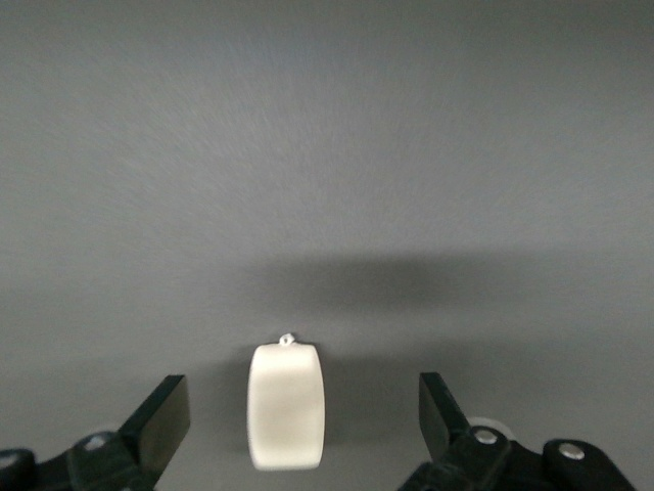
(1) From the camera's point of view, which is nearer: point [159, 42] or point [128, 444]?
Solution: Point [128, 444] is the nearer one.
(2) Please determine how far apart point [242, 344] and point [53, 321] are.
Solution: Around 10.4 centimetres.
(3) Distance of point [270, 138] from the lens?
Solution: The depth is 21.1 centimetres.
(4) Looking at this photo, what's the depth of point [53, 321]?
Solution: Estimated at 21.5 centimetres.
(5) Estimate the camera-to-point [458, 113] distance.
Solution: Close to 21.4 centimetres.
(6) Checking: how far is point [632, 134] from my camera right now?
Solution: About 21.9 centimetres.
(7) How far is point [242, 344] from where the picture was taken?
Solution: Its depth is about 22.0 centimetres.
